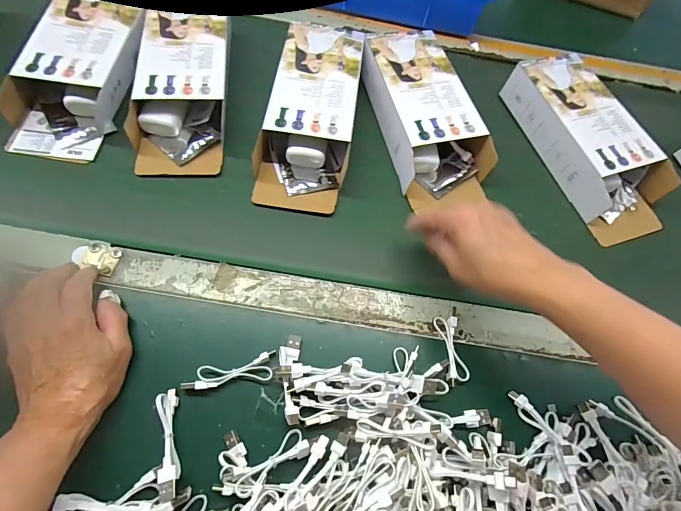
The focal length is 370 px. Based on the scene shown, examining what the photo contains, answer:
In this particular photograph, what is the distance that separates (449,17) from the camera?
551 mm

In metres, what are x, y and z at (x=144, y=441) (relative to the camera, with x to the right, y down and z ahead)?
(-0.159, 0.150, 0.301)

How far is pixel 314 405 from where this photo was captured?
0.316 meters

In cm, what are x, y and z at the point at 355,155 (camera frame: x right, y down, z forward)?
(1.8, -12.3, 46.1)

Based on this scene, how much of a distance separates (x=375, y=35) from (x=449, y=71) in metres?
0.110

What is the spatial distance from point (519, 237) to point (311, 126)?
0.246 metres

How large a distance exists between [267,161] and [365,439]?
320 mm

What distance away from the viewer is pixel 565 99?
0.465 metres

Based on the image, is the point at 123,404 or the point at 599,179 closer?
the point at 123,404

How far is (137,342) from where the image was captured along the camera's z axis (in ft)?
1.092

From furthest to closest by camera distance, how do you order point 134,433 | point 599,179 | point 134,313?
point 599,179
point 134,313
point 134,433

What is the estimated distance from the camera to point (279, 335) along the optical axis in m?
0.344

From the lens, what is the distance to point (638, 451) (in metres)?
0.316

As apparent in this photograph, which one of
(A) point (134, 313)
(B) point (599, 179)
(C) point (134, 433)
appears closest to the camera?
(C) point (134, 433)

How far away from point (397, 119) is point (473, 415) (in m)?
0.323

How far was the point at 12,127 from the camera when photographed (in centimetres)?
42.5

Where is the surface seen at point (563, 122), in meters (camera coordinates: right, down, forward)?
(0.269, -0.160, 0.450)

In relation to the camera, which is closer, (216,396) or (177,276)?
(216,396)

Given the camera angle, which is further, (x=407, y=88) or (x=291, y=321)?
(x=407, y=88)

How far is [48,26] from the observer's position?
0.427m

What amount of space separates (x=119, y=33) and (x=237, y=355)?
39.6cm

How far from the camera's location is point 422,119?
17.03 inches

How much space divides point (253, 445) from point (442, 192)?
0.333m
